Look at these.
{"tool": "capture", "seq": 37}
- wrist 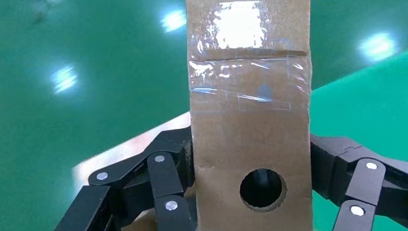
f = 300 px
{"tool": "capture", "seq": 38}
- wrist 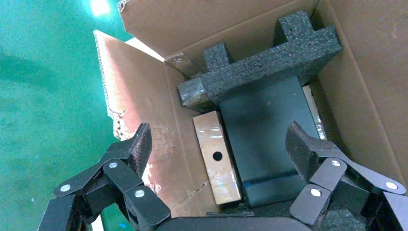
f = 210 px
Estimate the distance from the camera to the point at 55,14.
around 472 millimeters
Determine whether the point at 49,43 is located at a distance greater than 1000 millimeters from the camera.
no
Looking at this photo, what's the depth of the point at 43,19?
around 480 millimeters
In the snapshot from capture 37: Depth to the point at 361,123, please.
around 566 millimeters
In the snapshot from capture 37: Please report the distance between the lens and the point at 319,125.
around 590 millimeters
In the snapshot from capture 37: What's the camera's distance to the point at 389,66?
around 569 millimeters
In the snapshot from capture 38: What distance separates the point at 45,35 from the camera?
around 481 millimeters
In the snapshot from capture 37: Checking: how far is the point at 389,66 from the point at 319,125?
around 181 millimeters
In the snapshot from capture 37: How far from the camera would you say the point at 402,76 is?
around 558 millimeters
